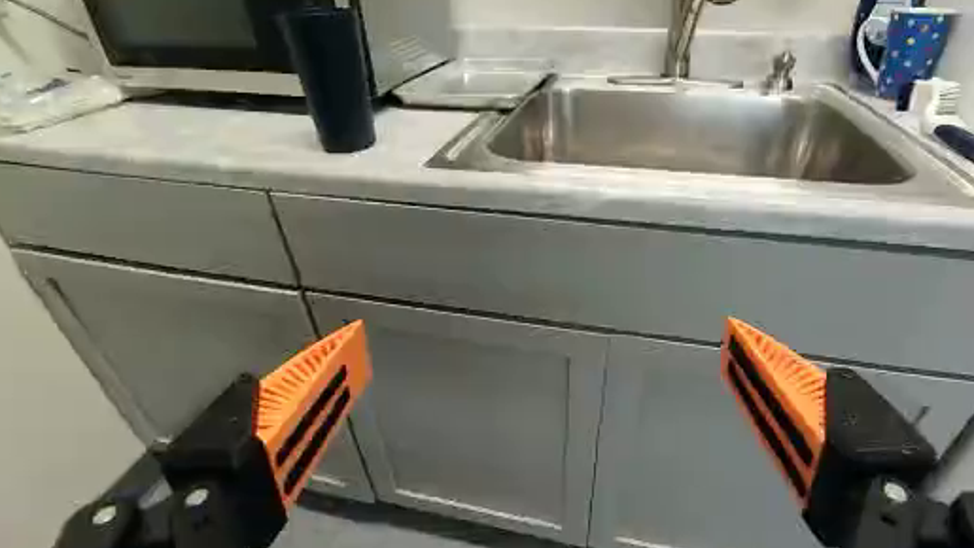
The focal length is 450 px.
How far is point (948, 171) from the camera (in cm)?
51.7
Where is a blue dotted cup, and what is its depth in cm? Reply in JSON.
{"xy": [912, 48], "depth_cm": 72.5}
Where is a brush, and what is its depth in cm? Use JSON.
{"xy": [957, 137], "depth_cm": 56.4}
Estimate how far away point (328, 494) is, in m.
1.007
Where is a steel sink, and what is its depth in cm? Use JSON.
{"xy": [706, 137], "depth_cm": 88.6}
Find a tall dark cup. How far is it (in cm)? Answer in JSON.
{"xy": [330, 80], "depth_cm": 54.6}
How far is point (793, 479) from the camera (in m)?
0.131
